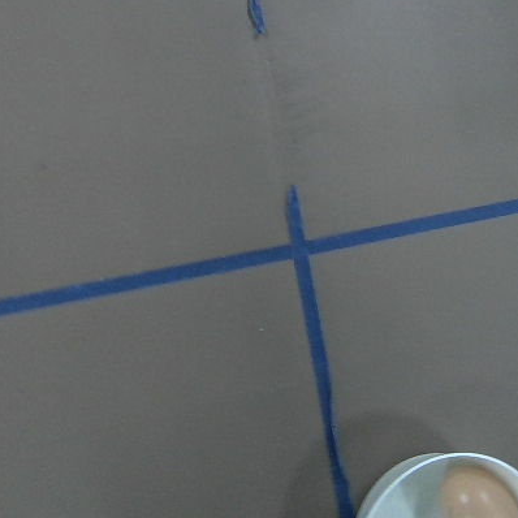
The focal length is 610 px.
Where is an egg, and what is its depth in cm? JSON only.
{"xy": [473, 492], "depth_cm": 35.5}
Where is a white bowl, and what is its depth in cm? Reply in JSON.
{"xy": [405, 492], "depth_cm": 37.2}
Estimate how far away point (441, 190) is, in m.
0.413
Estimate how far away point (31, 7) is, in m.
0.373
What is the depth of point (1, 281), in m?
0.349
